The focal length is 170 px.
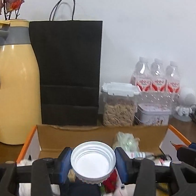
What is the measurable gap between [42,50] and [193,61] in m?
0.597

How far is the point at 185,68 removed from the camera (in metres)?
0.658

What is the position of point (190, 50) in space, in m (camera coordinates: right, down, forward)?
(0.388, -0.205, 0.639)

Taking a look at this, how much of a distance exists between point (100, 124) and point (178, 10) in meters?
0.550

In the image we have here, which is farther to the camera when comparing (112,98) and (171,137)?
(112,98)

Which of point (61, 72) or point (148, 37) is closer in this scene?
point (61, 72)

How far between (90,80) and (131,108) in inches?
5.97

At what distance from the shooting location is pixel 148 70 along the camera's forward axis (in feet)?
2.059

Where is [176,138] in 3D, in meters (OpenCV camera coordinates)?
(0.186, 0.092, 0.369)

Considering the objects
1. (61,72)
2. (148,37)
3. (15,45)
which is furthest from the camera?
(148,37)

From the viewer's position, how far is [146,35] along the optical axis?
0.612 metres

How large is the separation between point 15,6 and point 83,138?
0.358 m

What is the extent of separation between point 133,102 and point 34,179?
482 mm

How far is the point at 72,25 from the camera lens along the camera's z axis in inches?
19.04

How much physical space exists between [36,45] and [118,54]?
292mm

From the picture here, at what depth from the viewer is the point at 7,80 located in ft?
1.182

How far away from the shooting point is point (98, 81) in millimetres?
525

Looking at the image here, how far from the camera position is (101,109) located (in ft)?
1.938

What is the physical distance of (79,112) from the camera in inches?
21.55

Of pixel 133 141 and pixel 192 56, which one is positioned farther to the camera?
pixel 192 56

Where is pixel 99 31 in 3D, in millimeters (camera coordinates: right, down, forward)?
(4, -195, 480)

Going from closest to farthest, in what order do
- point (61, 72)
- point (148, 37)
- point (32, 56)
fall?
point (32, 56)
point (61, 72)
point (148, 37)

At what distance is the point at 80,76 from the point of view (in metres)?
0.521
